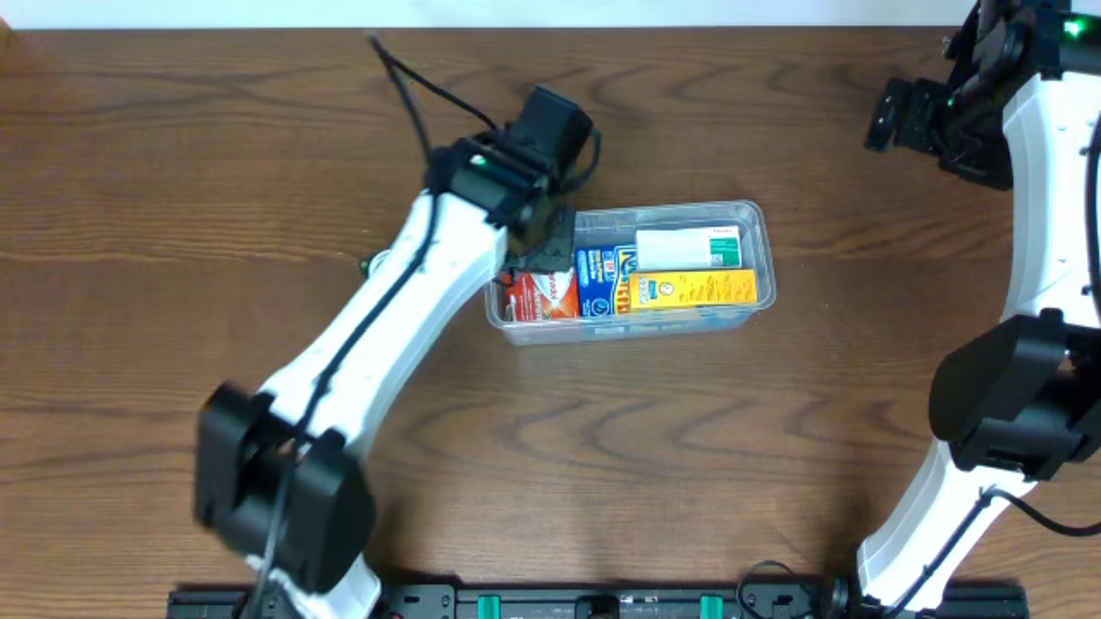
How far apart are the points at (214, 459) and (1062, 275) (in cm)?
51.3
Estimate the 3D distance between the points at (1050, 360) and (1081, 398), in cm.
7.4
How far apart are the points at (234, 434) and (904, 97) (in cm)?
64.8
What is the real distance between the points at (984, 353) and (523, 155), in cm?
34.3
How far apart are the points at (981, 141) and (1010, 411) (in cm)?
27.5
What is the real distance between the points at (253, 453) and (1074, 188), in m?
0.538
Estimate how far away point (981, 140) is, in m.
0.663
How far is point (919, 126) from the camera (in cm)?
71.2
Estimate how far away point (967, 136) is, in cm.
66.4
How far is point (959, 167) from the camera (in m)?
0.715
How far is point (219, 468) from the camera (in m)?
0.446
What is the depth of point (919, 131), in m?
0.712
